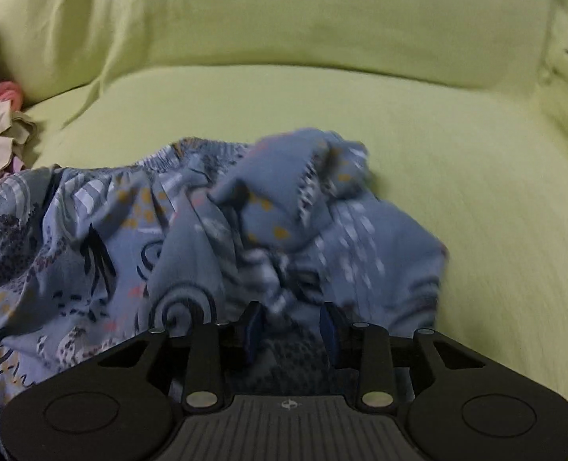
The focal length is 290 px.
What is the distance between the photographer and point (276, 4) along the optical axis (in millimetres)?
340

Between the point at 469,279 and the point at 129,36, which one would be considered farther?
the point at 129,36

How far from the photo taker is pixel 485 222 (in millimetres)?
211

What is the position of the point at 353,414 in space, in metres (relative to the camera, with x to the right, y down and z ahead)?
(0.014, 0.036, 0.050)

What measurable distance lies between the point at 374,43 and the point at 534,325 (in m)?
0.418

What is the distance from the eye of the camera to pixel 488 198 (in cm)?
22.8

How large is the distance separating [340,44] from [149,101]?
0.305 m

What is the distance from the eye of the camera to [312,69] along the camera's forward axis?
15.90 inches

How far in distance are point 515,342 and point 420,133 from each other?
231 millimetres

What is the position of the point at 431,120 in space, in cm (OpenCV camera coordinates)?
(17.4, -13.4, 30.6)

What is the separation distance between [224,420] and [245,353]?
0.041 m

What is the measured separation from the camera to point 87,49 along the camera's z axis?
1.419ft

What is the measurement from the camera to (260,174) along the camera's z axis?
0.159 metres

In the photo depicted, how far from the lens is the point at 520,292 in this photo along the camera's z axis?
0.554 feet

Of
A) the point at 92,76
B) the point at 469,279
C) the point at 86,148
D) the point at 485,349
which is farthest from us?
the point at 92,76

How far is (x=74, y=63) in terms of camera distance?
456mm

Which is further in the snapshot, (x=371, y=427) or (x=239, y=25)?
(x=239, y=25)
